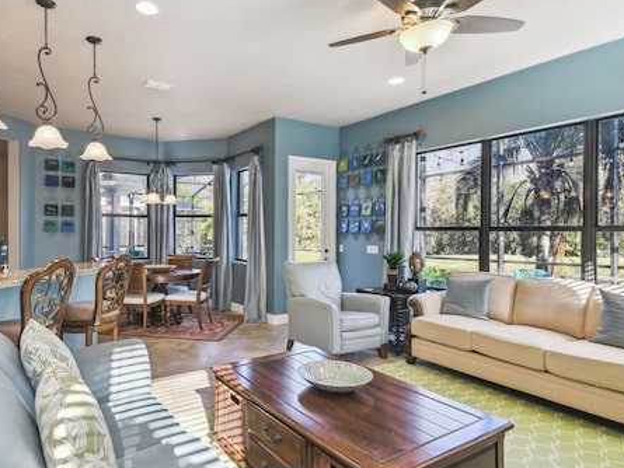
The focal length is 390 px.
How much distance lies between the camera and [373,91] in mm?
4544

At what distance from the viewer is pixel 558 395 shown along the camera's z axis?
2.95m

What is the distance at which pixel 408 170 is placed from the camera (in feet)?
16.2

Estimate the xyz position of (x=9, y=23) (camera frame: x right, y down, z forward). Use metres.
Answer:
(-2.25, -1.57, 2.63)

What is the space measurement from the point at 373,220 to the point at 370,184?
50cm

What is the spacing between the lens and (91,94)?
165 inches

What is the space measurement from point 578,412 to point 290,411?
2.39 metres

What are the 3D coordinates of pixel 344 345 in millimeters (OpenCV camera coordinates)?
(281, 1061, 3758)

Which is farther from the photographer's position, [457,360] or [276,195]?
[276,195]

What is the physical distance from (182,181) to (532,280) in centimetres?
533

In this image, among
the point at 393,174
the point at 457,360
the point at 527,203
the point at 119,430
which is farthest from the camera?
the point at 393,174

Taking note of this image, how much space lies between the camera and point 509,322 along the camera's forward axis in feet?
12.4

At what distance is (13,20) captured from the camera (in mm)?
2601

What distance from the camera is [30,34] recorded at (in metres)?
2.81

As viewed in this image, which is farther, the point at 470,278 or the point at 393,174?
the point at 393,174

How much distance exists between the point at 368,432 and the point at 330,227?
437 cm

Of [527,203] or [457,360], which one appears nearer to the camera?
[457,360]

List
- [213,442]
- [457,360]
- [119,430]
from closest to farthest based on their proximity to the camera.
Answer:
[119,430] → [213,442] → [457,360]

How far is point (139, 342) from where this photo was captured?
198cm

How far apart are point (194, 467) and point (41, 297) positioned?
162 centimetres

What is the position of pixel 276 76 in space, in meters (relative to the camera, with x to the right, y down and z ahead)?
(-0.38, -1.59, 3.94)

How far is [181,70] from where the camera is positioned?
3678 millimetres

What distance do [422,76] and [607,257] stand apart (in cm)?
235
